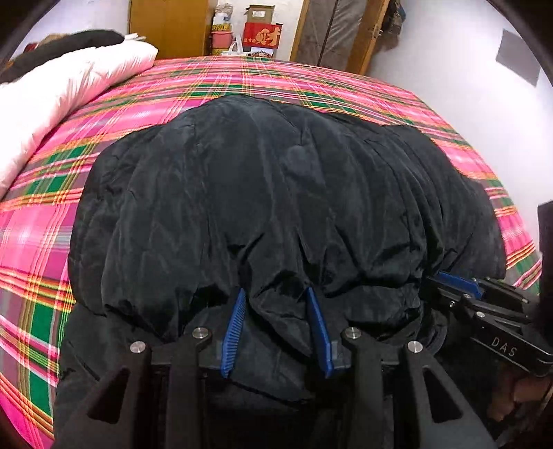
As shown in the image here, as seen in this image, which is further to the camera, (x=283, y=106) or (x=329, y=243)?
(x=283, y=106)

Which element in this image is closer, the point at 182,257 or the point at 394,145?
the point at 182,257

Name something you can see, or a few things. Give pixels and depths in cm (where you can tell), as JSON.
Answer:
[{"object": "wooden wardrobe", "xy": [168, 27]}, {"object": "white duvet", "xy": [69, 96]}, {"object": "black padded jacket", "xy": [277, 179], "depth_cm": 12.8}, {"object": "pink plaid bed", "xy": [242, 76], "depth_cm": 49.7}]

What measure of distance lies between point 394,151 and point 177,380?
20.5 centimetres

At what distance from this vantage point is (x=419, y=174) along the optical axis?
0.470ft

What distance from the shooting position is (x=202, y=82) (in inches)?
17.09

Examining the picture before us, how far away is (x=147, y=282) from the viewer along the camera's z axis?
9.4 centimetres

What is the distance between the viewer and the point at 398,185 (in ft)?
0.435

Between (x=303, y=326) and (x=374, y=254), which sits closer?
(x=303, y=326)

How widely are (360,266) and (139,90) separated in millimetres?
673

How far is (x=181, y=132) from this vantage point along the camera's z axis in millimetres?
139

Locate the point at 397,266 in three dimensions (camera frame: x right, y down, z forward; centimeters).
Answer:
(8.4, 2.0, 12.5)

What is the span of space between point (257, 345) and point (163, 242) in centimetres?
7.4

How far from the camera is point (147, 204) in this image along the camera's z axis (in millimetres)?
109

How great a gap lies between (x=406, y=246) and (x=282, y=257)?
90 millimetres

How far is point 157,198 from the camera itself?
11.1 centimetres

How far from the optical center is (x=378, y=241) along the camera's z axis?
4.96 inches

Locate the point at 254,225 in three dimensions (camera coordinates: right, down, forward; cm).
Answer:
(-1.1, -0.6, 12.0)
